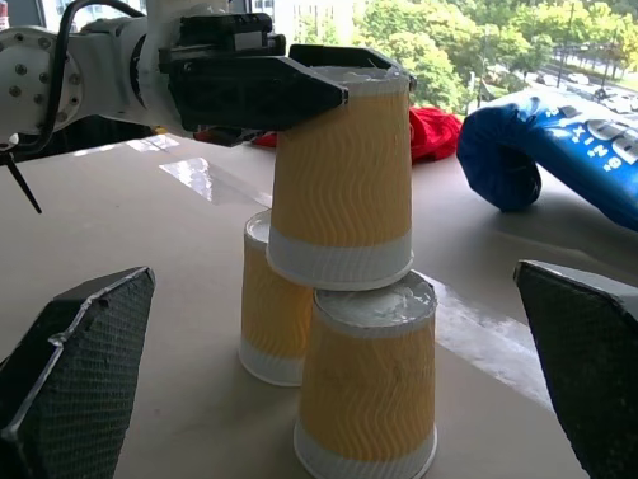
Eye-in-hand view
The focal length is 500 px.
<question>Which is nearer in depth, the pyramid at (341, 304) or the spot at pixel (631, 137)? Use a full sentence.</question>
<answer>Looking at the pyramid at (341, 304) and the spot at pixel (631, 137), what sits nearer the lens is the pyramid at (341, 304).</answer>
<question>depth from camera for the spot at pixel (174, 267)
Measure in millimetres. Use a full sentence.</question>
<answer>The estimated depth of the spot at pixel (174, 267) from the camera is 399 mm.</answer>
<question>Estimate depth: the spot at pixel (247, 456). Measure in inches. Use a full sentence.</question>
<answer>Measured from the camera, the spot at pixel (247, 456) is 9.3 in away.</answer>
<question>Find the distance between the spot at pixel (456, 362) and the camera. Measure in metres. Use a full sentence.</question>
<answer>The spot at pixel (456, 362) appears at a camera distance of 0.294 m.</answer>
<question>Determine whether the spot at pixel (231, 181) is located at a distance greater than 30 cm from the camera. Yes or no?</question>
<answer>Yes</answer>
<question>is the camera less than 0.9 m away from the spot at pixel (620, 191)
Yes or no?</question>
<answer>Yes</answer>
